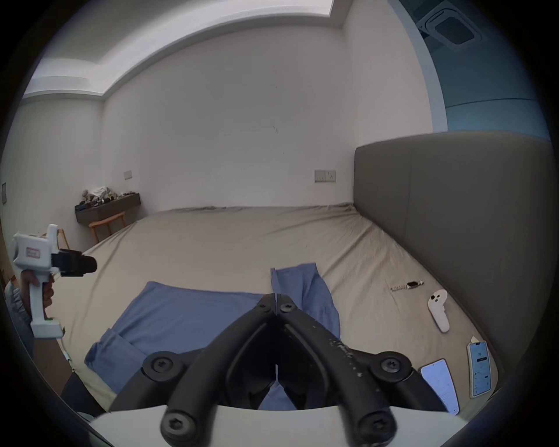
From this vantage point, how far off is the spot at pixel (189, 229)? The spot at pixel (189, 229) sits about 95.3 cm away.
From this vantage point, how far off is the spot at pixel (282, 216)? The spot at pixel (282, 216) sits about 112.6 cm away.
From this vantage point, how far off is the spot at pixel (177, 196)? The spot at pixel (177, 196) sits about 142.2 cm away.
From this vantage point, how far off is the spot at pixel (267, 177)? The spot at pixel (267, 177) sits about 131.7 cm away.
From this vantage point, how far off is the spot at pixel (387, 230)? The spot at pixel (387, 230) sits about 74.7 cm away.
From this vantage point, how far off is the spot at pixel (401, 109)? The spot at pixel (401, 109) sits about 76.2 cm away.
